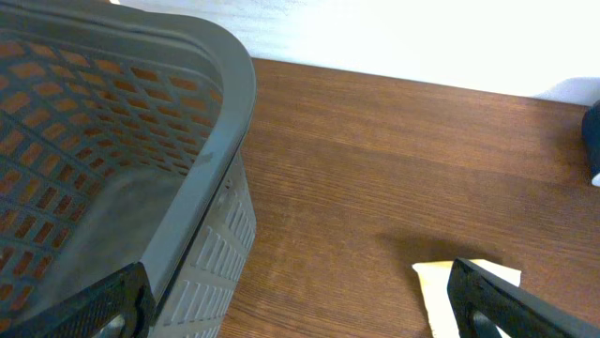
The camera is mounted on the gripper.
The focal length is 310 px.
**The grey basket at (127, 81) — how far ahead of the fingertips along the approach axis, in centimetres? Use a full sentence.**
The along-axis distance from the fingertips to the grey basket works out to 20.1 centimetres.

**Estimate the vertical offset, in the end effector's frame, from the end-effector axis to the grey basket. Give it in centimetres. Use a full sentence.**
The gripper-frame vertical offset from the gripper line to the grey basket comes out to 2.6 centimetres up.

**Need the left-right offset of the grey basket wrt the fingertips. Give it in centimetres. Use a full sentence.**
Relative to the jaws, the side-to-side position of the grey basket is 15.1 centimetres left.

